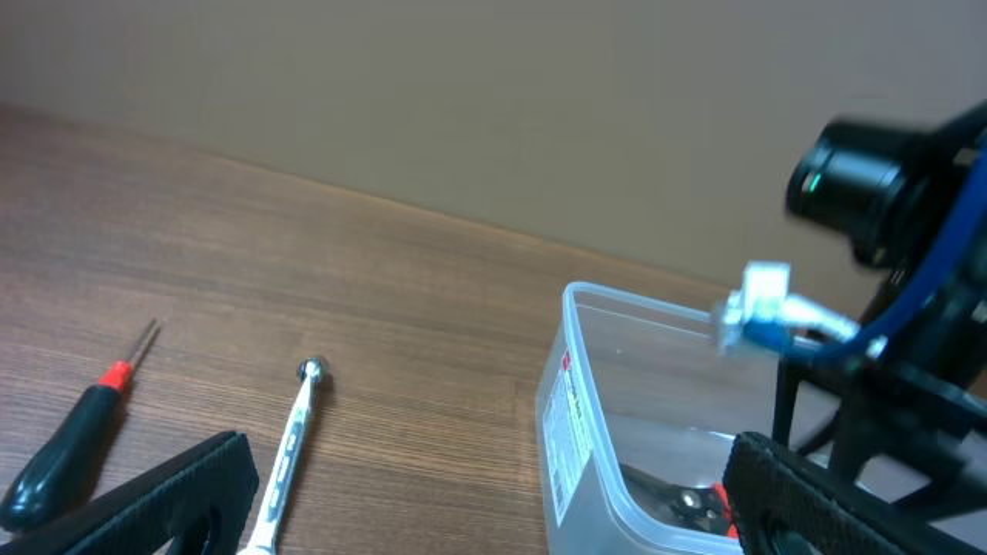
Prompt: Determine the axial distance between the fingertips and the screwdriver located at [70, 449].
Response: 102 millimeters

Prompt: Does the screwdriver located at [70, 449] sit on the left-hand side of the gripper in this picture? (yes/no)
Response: yes

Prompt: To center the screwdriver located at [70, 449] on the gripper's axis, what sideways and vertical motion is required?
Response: left by 199 millimeters, down by 101 millimeters

